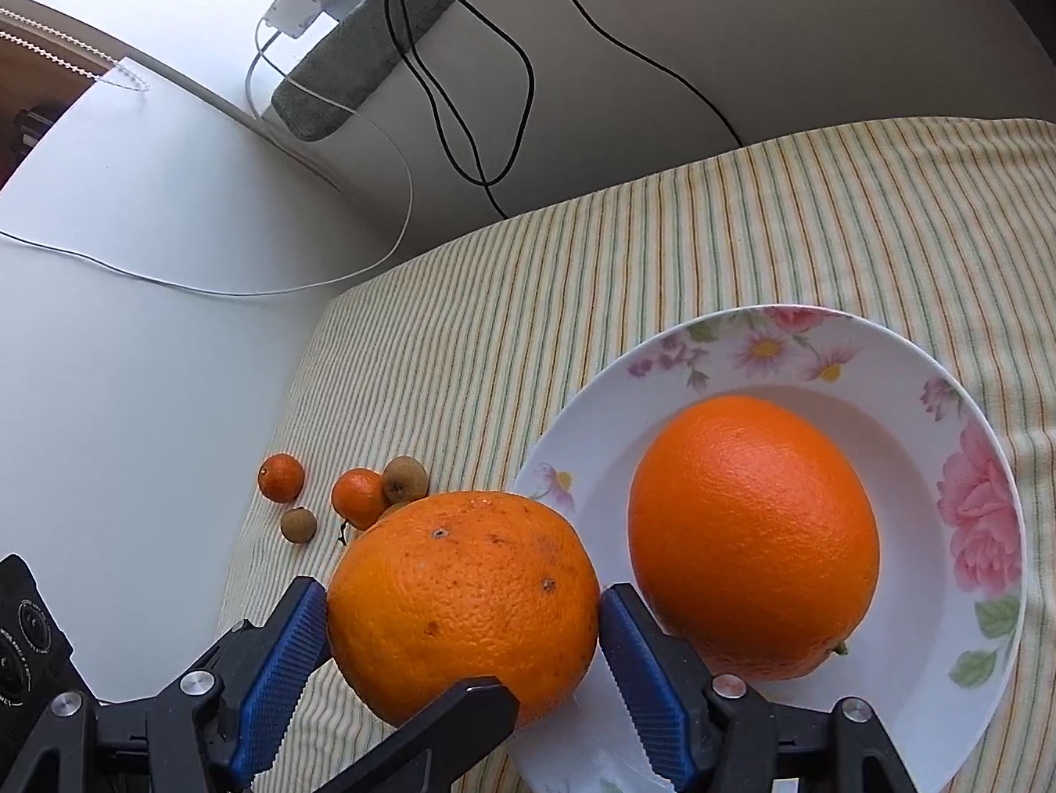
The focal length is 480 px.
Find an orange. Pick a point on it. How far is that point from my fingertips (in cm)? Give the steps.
Where the fingertips would meet: pixel (461, 596), depth ≈ 12.9 cm
Orange: pixel (461, 585), depth ≈ 10.4 cm
Ahead = object depth - fingertip depth = 10.4 - 12.9 = -2.5 cm
Right of the fingertips ≈ 0.0 cm
Down from the fingertips ≈ -1.0 cm
Straight-line distance = √(ahead² + right² + down²) = √((-2.5)² + 0.0² + (-1.0)²) = 2.7 cm
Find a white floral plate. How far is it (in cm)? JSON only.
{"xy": [821, 359], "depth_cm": 11.8}
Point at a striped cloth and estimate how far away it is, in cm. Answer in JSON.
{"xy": [425, 356], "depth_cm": 31.4}
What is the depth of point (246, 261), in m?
0.435
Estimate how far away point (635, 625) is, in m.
0.095
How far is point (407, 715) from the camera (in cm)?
10.0
